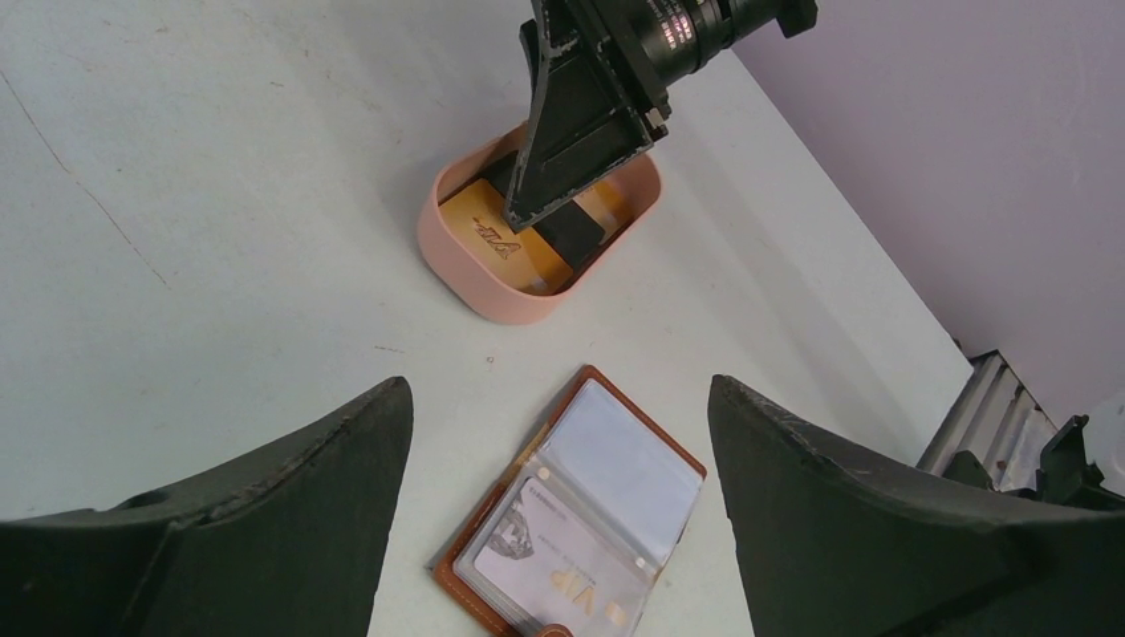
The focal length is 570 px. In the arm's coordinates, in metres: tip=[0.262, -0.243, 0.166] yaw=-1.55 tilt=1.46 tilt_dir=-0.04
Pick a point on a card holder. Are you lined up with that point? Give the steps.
Card holder: pixel (598, 485)
Where the gripper would land if it went straight down: (401, 518)
Offset right in the picture ~ 0.104 m
Offset up in the picture ~ 0.028 m
Picture right, in the arm's axes = (cos(yaw), sin(yaw)) = (cos(-1.55), sin(-1.55)) = (0.021, -1.000)
Picture up, in the arm's axes = (-sin(yaw), cos(yaw)) = (1.000, 0.021)
Move = offset right * picture right + offset up * picture up = 0.104 * (0.021, -1.000) + 0.028 * (1.000, 0.021) = (0.030, -0.103) m
Goal = tip + move = (0.262, -0.243) + (0.030, -0.103) = (0.292, -0.346) m
Length of the move = sqrt(0.030**2 + (-0.103)**2) = 0.107 m
Lined up (within 0.02 m)? 0.107 >= 0.02, so no
